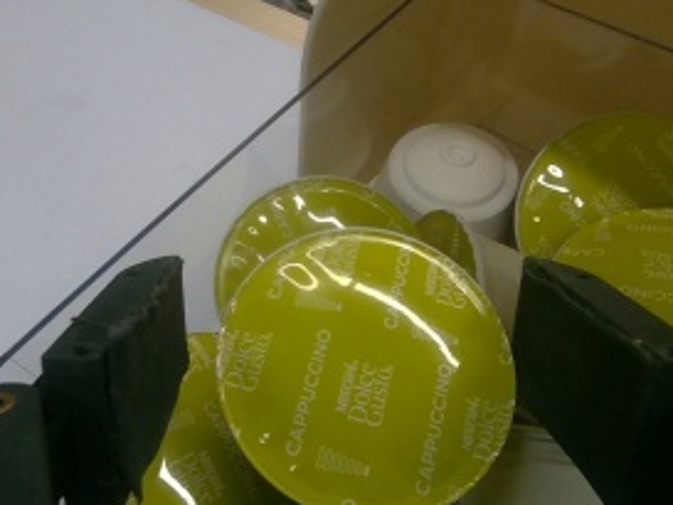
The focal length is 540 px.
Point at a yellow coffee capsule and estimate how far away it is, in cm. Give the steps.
Pixel: (368, 370)
Opposite edges: (220, 375), (513, 375)
Span in the image = 513 − 220 = 293 px
Actual span ≈ 4.3 cm
Distance from the camera = focal length × actual span ÷ span in the image = 540 × 4.3 ÷ 293 = 7.9 cm
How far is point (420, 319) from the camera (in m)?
0.080
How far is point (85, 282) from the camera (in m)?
0.279
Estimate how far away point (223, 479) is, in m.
0.093
